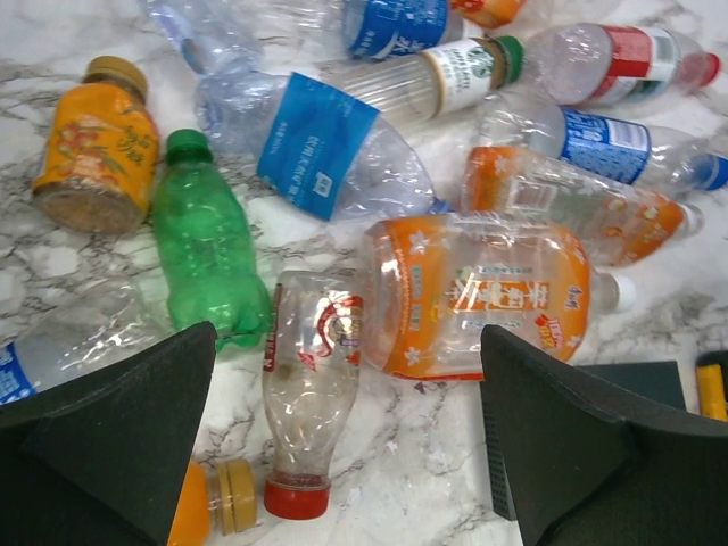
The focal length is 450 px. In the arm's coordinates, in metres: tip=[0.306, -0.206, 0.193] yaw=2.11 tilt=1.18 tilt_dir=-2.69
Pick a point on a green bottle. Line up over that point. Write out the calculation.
Green bottle: at (200, 224)
Spot straight below the gripper: (314, 370)
Gap right in the picture ≈ -0.072 m
Gap up in the picture ≈ 0.085 m
Picture right, in the arm's axes = (cos(yaw), sin(yaw)) = (cos(2.11), sin(2.11)) = (-0.513, 0.858)
Picture up, in the arm's axes = (-sin(yaw), cos(yaw)) = (-0.858, -0.513)
Move = gap right × picture right + gap up × picture up = -0.072 × (-0.513, 0.858) + 0.085 × (-0.858, -0.513) = (-0.036, -0.105) m
Goal = tip + move = (0.306, -0.206) + (-0.036, -0.105) = (0.270, -0.311) m
Distance to move = √((-0.036)² + (-0.105)²) = 0.111 m
Lined up already (within 0.02 m)? 0.111 ≥ 0.02, so no
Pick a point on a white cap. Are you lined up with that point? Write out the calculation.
White cap: at (626, 287)
Spot straight below the gripper: (314, 370)
Gap right in the picture ≈ 0.219 m
Gap up in the picture ≈ 0.060 m
Picture right, in the arm's axes = (cos(yaw), sin(yaw)) = (cos(2.11), sin(2.11)) = (-0.513, 0.858)
Picture up, in the arm's axes = (-sin(yaw), cos(yaw)) = (-0.858, -0.513)
Move = gap right × picture right + gap up × picture up = 0.219 × (-0.513, 0.858) + 0.060 × (-0.858, -0.513) = (-0.164, 0.157) m
Goal = tip + move = (0.306, -0.206) + (-0.164, 0.157) = (0.142, -0.049) m
Distance to move = √((-0.164)² + 0.157²) = 0.227 m
Lined up (within 0.02 m)? 0.227 ≥ 0.02, so no
